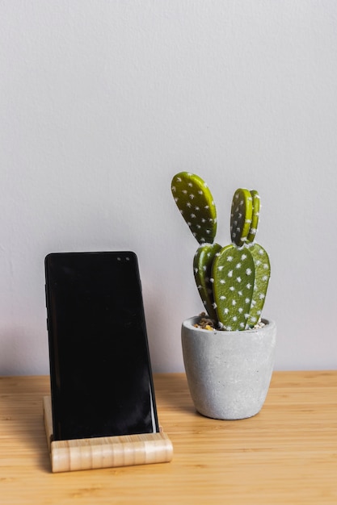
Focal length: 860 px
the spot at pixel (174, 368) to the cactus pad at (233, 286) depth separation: 0.145 m.
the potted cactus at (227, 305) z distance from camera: 0.706 m.
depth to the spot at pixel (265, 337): 0.709 m.
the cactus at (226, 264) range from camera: 0.700 m.
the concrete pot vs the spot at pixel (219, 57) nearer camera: The concrete pot.
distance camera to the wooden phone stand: 0.628 m.
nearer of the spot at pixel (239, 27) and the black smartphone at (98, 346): The black smartphone at (98, 346).
